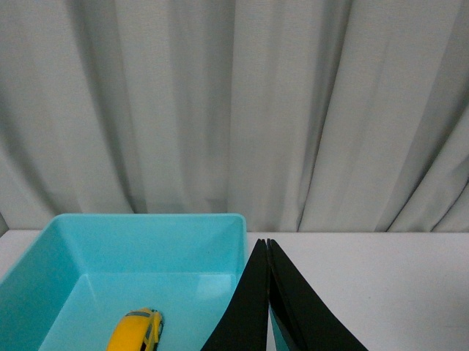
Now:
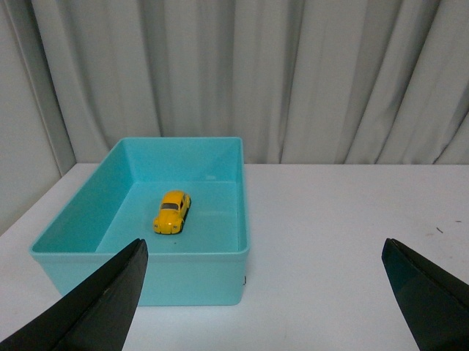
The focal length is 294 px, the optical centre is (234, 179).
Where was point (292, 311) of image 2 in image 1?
hidden
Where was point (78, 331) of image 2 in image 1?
on the gripper
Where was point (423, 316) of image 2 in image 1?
on the gripper
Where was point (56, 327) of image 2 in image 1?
on the gripper
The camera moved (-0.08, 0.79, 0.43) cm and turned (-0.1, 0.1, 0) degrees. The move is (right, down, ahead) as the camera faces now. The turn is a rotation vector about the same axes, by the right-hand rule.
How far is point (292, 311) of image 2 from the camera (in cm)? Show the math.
Same point in image 1: hidden, so can't triangulate
Depth ≈ 36.9 cm
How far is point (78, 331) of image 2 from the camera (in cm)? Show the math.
Same point in image 1: it moves with the camera, so can't triangulate
Depth ≈ 6.4 cm
